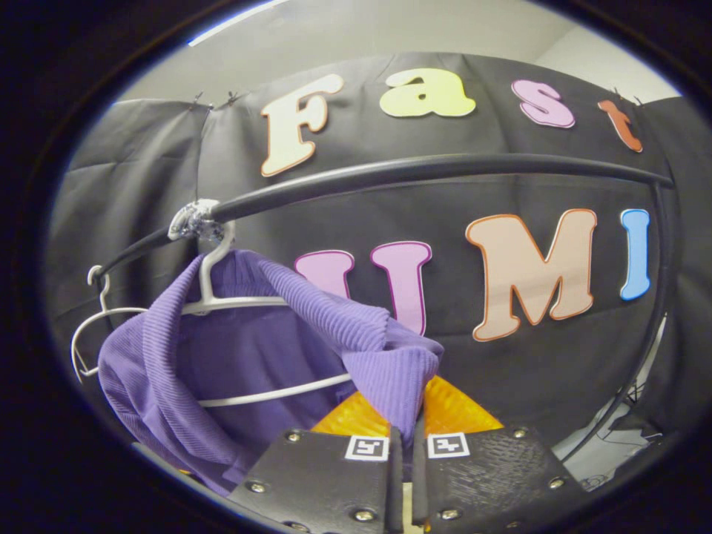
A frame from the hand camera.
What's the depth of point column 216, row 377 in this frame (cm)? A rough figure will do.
Its depth is about 15 centimeters.
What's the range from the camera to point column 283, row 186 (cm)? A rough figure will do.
Maybe 15 centimeters.
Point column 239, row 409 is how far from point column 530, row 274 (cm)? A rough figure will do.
About 54 centimeters, straight-line.
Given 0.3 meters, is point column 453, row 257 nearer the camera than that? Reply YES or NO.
NO
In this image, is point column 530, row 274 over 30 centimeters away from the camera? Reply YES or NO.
YES
